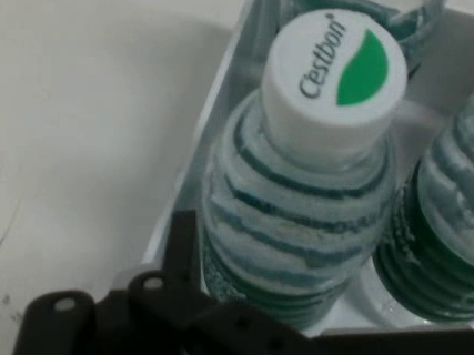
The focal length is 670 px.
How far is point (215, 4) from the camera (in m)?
0.396
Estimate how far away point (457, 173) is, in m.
0.205
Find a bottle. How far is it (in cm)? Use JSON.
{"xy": [331, 91], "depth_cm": 14.5}
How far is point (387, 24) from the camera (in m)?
0.222
